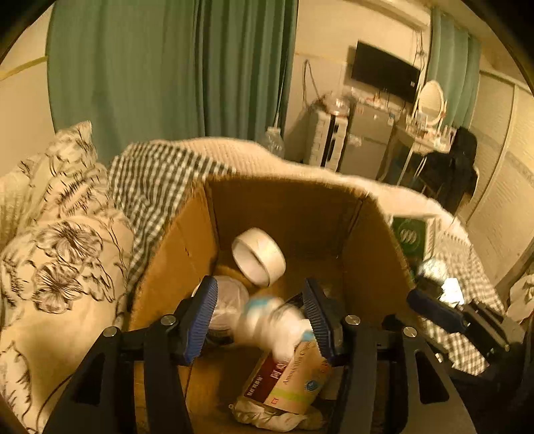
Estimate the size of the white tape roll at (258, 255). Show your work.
Actual span ≈ 7.6 cm
Edges: (242, 232), (275, 281)
Span in pixels = √((275 − 242)² + (281 − 232)²) = 59 px
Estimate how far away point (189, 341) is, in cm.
7.0
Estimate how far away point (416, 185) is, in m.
1.47
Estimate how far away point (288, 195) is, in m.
0.25
